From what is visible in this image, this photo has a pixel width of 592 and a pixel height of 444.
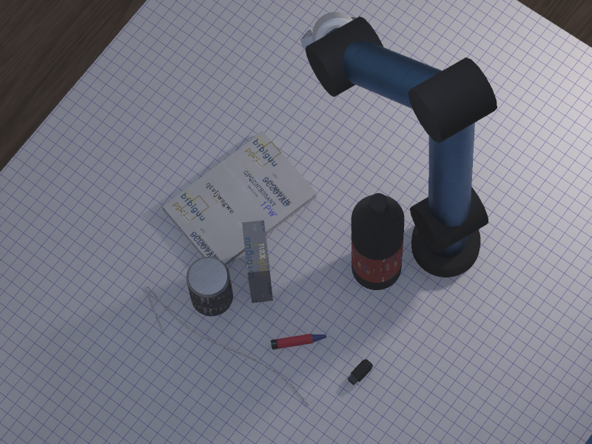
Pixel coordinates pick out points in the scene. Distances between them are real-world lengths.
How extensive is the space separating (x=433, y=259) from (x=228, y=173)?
0.40 metres

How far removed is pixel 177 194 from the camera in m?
3.57

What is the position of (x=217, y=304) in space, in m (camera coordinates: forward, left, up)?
(3.433, 0.135, -0.141)

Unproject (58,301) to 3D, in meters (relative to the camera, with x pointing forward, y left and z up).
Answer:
(3.508, 0.417, -0.139)

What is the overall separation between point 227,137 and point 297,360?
43.8 cm

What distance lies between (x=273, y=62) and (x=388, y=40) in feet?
0.71

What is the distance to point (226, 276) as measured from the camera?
3.40m

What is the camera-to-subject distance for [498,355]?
3451 mm

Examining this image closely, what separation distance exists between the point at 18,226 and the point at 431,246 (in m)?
0.74

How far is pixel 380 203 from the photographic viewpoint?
3223 mm

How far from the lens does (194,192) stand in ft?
11.66

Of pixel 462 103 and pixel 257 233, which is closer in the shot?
pixel 462 103

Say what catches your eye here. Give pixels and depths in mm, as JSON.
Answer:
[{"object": "bottle", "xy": [377, 241], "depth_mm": 3279}, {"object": "box", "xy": [257, 261], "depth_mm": 3355}]

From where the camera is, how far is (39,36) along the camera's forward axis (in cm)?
460.1

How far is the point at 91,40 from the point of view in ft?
15.07

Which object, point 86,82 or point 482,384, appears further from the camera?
point 86,82

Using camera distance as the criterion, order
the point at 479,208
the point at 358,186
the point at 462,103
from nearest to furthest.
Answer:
the point at 462,103 → the point at 479,208 → the point at 358,186

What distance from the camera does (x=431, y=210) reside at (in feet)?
10.91
